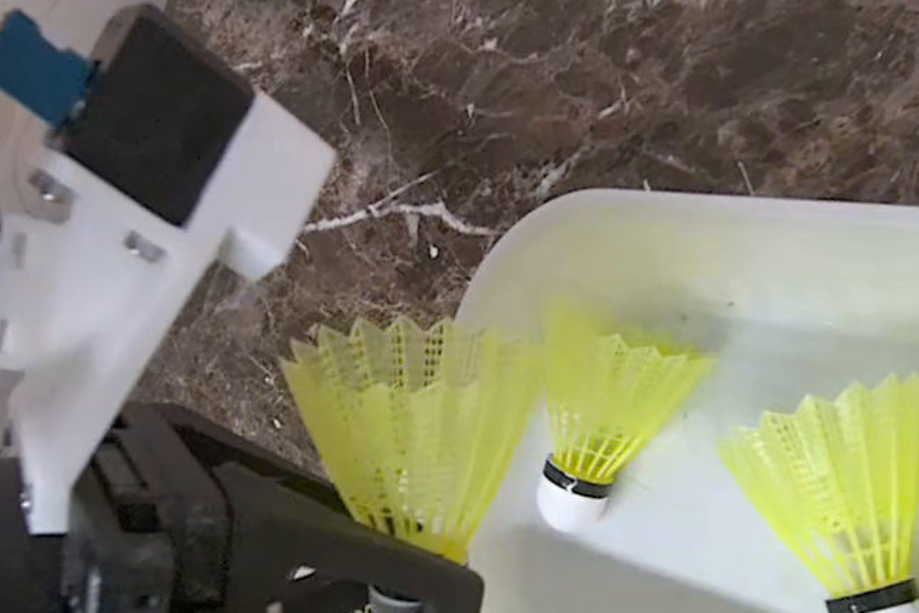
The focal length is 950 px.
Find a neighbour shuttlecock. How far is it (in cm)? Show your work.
Location: (624, 379)
Edge pixels: (559, 530), (633, 329)
Size in pixels = √((633 − 559)² + (530 − 329)²) = 214 px
Physical size ≈ 7.5 cm
Depth = focal length × physical size / size in pixels = 950 × 7.5 / 214 = 33.3 cm
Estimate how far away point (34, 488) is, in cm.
17.9
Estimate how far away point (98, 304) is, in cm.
18.6
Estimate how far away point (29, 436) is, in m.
0.18
